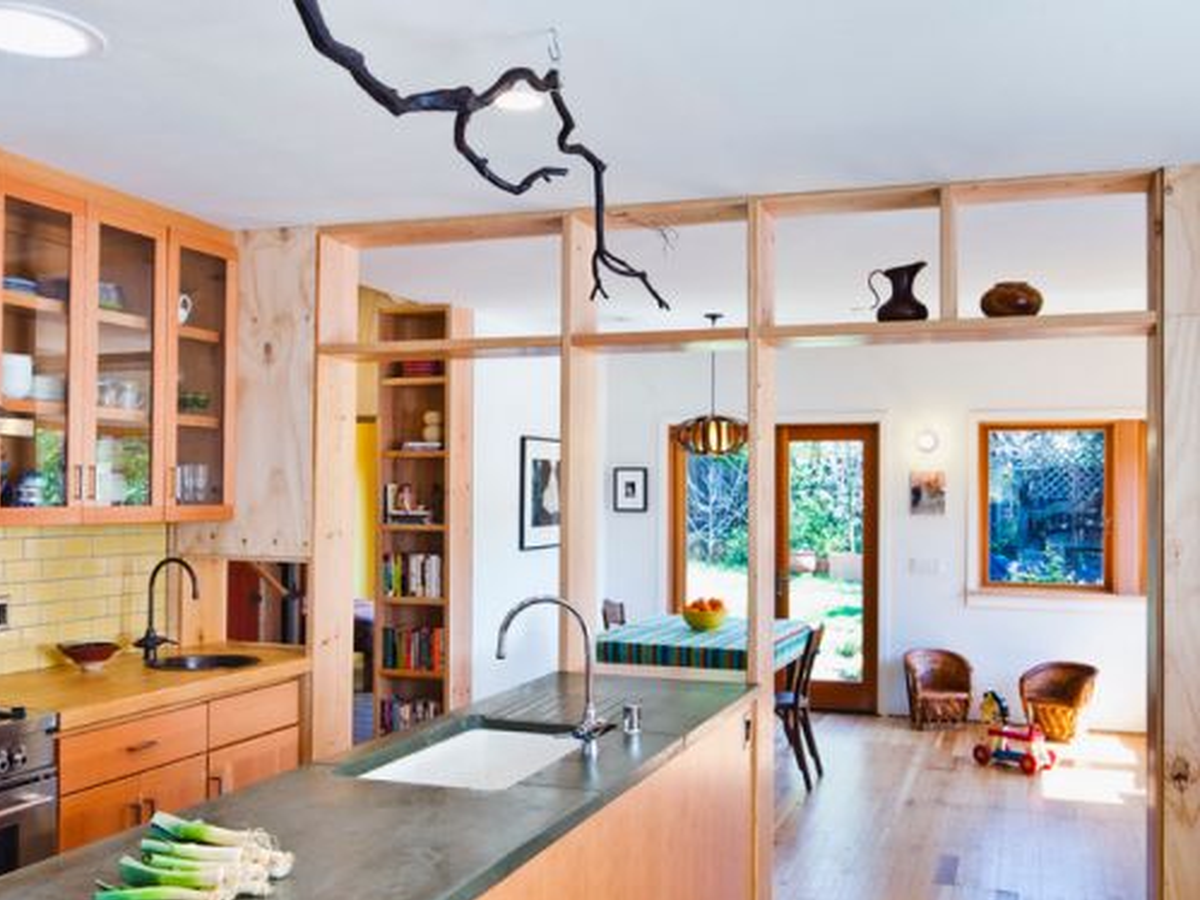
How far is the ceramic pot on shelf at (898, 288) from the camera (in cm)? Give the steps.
Endpoints: (898, 264), (898, 322)
Physical span ≈ 18.1 cm
Span in pixels = 322 − 264 = 58 px
Focal length ≈ 1300 px
Depth = focal length × physical span ÷ span in pixels = 1300 × 18.1 ÷ 58 = 405.7 cm
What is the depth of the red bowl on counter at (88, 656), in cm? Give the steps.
Endpoints: (55, 648), (121, 648)
Physical span ≈ 21.5 cm
Span in pixels = 121 − 55 = 66 px
Depth = focal length × physical span ÷ span in pixels = 1300 × 21.5 ÷ 66 = 423.5 cm
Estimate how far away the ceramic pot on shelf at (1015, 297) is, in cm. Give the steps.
Endpoints: (978, 303), (1043, 300)
Physical span ≈ 19.5 cm
Span in pixels = √((1043 − 978)² + (303 − 300)²) = 65 px
Depth = focal length × physical span ÷ span in pixels = 1300 × 19.5 ÷ 65 = 390.0 cm
